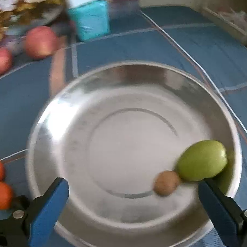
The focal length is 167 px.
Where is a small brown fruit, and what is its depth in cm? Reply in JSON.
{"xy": [166, 183], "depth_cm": 14.9}
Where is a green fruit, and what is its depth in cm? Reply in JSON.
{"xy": [203, 161], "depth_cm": 14.7}
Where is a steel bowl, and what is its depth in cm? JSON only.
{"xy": [106, 82], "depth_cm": 22.0}
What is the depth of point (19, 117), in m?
0.220
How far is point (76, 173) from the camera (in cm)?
17.7
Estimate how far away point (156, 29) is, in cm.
32.2
